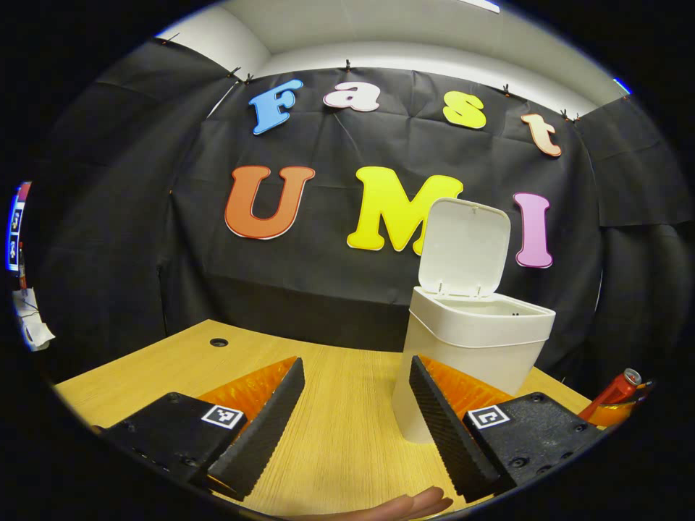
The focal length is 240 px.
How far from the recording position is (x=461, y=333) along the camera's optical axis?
21.7 cm

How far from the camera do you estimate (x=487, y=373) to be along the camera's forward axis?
0.208m

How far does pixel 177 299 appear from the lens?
0.659m

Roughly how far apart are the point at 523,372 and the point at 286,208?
72.3 centimetres

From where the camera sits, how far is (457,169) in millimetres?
640

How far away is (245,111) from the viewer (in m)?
0.688

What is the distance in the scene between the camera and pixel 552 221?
57.1cm

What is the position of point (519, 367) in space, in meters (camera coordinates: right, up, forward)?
(0.221, -0.159, 0.207)

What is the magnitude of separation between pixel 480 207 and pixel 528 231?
398 mm

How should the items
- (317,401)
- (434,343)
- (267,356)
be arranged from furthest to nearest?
(267,356) → (317,401) → (434,343)

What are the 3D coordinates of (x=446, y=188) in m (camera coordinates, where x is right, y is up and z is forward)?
(0.302, 0.256, 0.638)

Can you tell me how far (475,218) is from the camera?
38.0 centimetres

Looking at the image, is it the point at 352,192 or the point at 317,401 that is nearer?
the point at 317,401

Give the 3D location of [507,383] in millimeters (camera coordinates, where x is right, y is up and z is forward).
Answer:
(210, -187, 211)

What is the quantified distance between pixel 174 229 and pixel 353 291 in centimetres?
68.7

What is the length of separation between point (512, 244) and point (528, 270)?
4.67 inches

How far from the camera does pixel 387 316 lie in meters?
0.650

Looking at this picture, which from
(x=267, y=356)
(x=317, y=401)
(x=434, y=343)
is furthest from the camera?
(x=267, y=356)

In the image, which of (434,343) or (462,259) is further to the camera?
(462,259)

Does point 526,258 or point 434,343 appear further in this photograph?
point 526,258

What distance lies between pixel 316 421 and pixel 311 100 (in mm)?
1080

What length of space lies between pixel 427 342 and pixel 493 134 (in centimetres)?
87.9

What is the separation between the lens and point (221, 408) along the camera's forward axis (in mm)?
67
